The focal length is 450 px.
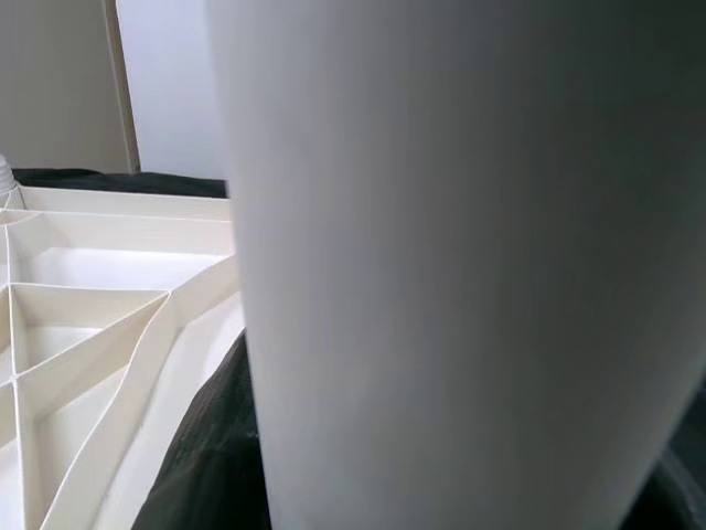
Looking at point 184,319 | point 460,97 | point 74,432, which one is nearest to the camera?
point 460,97

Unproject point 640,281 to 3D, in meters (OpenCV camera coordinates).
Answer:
(0.035, 0.003, 0.054)

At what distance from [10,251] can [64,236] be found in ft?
0.19

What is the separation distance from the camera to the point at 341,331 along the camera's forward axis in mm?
61

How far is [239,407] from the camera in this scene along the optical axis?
2.75 inches

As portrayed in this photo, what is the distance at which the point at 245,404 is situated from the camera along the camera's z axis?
0.231ft

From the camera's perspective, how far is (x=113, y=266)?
0.37 meters

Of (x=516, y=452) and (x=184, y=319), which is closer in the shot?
(x=516, y=452)

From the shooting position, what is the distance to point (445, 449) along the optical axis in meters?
0.06

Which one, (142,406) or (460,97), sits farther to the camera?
(142,406)

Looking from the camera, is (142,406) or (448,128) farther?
(142,406)

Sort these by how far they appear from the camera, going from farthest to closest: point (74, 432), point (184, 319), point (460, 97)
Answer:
1. point (184, 319)
2. point (74, 432)
3. point (460, 97)

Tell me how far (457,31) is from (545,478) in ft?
0.20

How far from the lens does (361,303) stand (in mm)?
59

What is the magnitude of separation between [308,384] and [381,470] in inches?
0.66

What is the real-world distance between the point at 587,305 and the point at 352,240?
1.18 inches

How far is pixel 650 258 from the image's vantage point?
0.05 meters

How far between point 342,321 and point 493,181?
0.03 m

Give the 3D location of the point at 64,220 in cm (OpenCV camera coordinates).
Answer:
(-25.8, -3.5, 39.6)

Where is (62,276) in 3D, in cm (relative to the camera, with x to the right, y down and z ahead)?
(-22.9, 1.4, 35.0)

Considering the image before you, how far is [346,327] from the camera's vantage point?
2.37 inches

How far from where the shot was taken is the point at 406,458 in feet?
0.21

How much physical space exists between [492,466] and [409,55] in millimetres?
55
